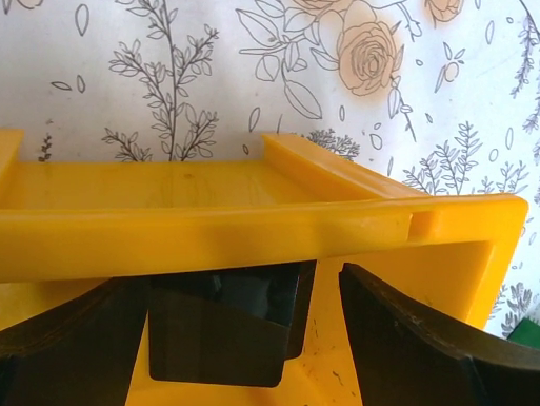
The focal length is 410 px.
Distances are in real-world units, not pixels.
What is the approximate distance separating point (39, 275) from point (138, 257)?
15 mm

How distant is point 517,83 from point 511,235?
12.8cm

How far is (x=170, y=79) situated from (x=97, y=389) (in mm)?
93

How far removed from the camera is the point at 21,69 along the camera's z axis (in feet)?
0.375

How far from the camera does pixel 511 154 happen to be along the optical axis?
21.6cm

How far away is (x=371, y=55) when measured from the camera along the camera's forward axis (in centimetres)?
16.1

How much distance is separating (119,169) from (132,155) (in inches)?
0.41

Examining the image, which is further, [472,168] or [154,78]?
[472,168]

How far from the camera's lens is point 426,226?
90mm

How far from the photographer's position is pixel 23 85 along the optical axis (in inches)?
4.56

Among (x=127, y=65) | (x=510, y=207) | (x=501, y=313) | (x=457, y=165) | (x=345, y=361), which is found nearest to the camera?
(x=510, y=207)

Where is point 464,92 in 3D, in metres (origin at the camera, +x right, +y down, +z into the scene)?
(0.086, -0.049, 0.187)

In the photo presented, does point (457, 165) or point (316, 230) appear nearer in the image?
point (316, 230)

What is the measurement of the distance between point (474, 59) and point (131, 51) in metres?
0.143

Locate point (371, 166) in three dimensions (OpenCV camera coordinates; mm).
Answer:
(43, -16, 180)

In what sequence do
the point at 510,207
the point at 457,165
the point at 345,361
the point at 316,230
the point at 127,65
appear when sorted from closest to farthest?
the point at 316,230, the point at 510,207, the point at 127,65, the point at 345,361, the point at 457,165

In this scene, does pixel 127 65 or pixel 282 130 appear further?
pixel 282 130

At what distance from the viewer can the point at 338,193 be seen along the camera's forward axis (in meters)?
0.109

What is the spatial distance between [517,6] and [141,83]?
0.162 meters

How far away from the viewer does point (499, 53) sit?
0.188 meters

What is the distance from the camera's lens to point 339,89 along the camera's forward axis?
0.525 ft

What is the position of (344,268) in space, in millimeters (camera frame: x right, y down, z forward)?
(26, 23, 145)

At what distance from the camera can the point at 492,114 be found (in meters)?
0.199
